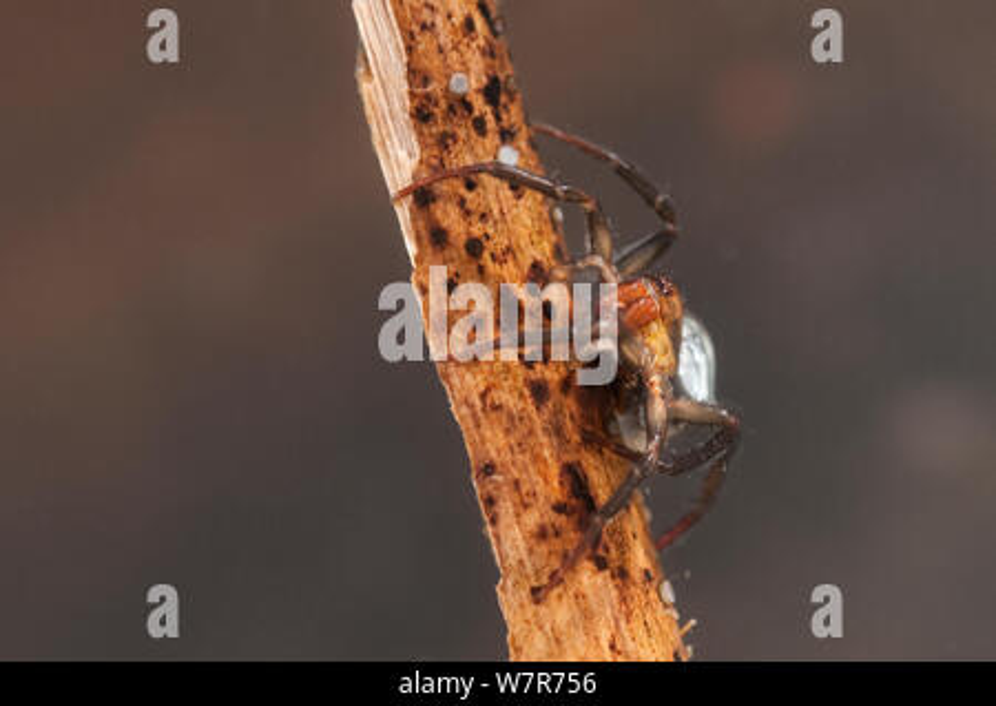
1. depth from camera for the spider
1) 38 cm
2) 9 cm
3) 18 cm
2)
